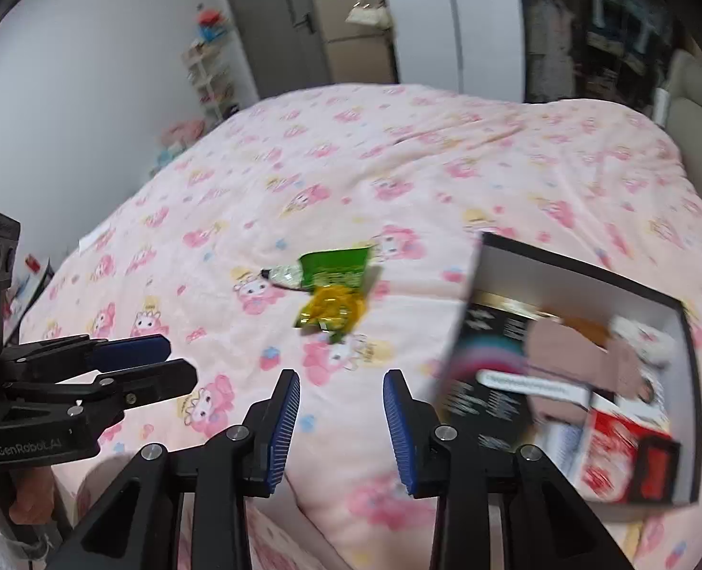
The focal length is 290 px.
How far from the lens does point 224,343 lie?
35.5 cm

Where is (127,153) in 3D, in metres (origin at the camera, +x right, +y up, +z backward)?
(-1.612, 0.994, -1.528)

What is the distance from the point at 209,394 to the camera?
301mm

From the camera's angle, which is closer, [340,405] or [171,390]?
[171,390]

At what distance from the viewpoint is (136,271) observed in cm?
47.6

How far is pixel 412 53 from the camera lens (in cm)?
136.7

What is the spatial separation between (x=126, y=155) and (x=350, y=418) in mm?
2333

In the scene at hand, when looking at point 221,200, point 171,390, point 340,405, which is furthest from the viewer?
point 221,200

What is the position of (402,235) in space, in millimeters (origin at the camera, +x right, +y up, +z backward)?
(78, 74, -434)

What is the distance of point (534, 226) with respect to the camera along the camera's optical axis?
405mm

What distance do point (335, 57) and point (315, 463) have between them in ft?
7.28

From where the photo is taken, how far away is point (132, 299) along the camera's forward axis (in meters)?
0.42

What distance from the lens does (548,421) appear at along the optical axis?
0.646 ft

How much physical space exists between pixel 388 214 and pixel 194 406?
401 mm

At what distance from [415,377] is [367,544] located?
0.17 metres

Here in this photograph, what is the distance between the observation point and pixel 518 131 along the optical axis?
662 mm

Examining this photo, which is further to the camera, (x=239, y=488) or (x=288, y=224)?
(x=288, y=224)

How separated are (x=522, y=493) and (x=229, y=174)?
829 millimetres

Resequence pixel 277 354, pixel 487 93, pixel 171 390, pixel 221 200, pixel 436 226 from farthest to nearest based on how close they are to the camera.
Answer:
pixel 487 93 → pixel 221 200 → pixel 436 226 → pixel 277 354 → pixel 171 390

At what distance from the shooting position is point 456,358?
0.862 feet

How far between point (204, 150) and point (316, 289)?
843 mm

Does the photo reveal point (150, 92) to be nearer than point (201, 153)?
No

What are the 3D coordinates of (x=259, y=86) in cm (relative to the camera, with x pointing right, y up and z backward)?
(-86.9, 197.3, -230.7)
